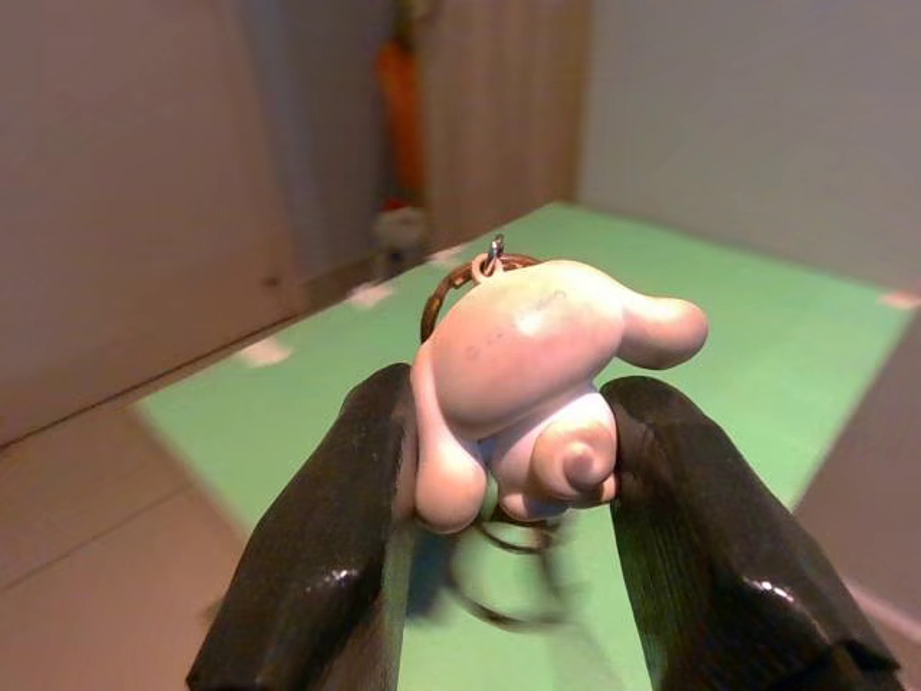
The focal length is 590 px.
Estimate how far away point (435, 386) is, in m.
0.084
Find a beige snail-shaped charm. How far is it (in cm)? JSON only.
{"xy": [510, 406], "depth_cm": 8.3}
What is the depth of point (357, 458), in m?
0.069
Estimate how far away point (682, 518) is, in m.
0.066
